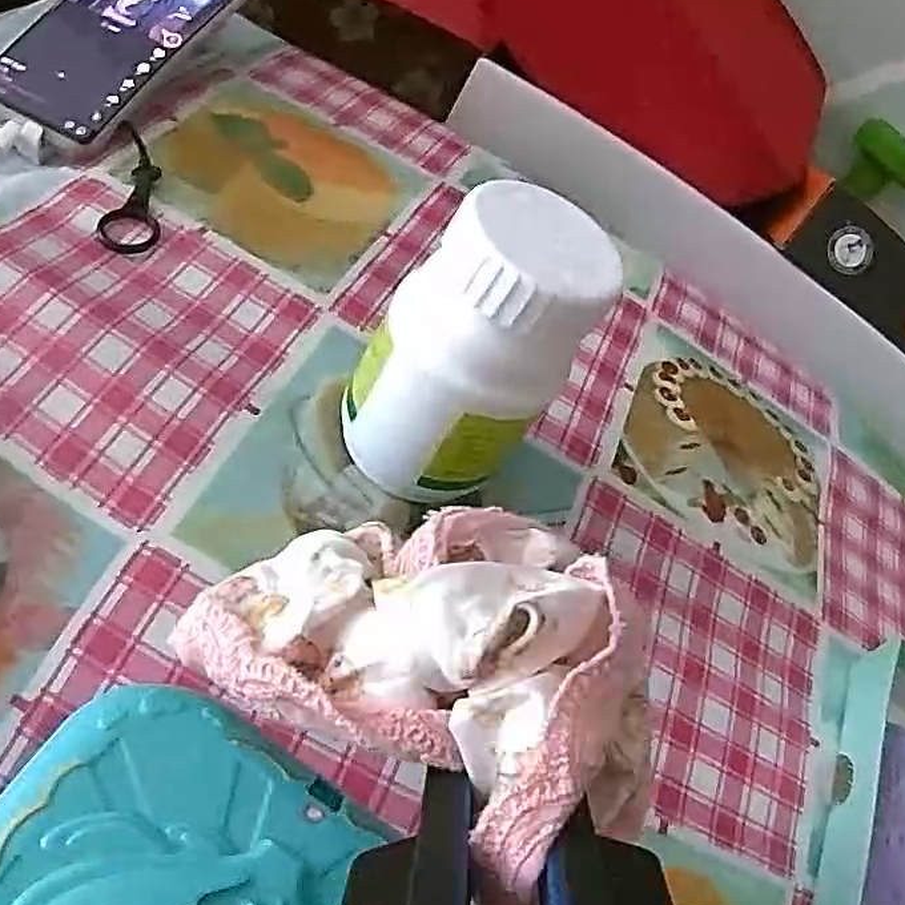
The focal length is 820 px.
Measured across, the white pill bottle comes to 5.5 centimeters.
Between the white pill bottle and the pink cloth at pixel (543, 799), the one closer to the camera is the pink cloth.
